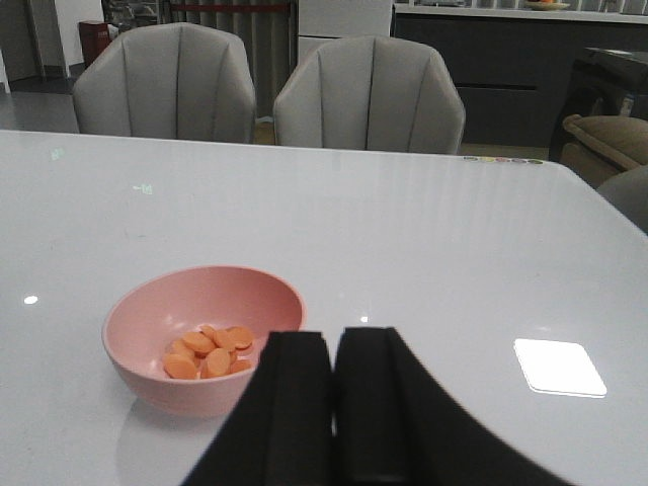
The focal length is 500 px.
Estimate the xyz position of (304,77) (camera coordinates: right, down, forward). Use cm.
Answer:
(-4.3, -39.4, 127.9)

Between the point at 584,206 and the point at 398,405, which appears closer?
the point at 398,405

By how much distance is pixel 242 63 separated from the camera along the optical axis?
4.337 feet

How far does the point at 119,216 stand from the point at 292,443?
1.978 ft

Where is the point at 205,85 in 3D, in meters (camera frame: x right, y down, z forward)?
(-0.314, -0.395, 1.356)

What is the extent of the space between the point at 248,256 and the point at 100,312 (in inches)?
6.30

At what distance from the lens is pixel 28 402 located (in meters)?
0.346

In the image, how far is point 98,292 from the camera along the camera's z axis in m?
0.471

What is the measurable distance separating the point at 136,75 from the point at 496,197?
3.453 ft

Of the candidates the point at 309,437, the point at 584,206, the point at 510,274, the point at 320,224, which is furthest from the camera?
the point at 584,206

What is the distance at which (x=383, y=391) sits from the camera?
0.307 ft

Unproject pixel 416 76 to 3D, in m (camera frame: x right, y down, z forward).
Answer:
(0.245, -0.397, 1.284)

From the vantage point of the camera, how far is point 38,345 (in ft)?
1.309

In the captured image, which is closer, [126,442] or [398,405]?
[398,405]

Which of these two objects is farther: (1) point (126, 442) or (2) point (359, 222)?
(2) point (359, 222)

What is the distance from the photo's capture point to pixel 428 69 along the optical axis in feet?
4.175

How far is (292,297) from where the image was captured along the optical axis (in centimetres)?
38.0

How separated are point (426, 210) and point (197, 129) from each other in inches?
35.41

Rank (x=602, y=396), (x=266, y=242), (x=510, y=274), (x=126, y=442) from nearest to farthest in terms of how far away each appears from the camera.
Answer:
1. (x=126, y=442)
2. (x=602, y=396)
3. (x=510, y=274)
4. (x=266, y=242)

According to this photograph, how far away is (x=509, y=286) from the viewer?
1.674ft

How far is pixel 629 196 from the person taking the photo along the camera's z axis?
72.5 centimetres

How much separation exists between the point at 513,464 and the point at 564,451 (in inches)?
12.22

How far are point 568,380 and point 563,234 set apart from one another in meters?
0.285
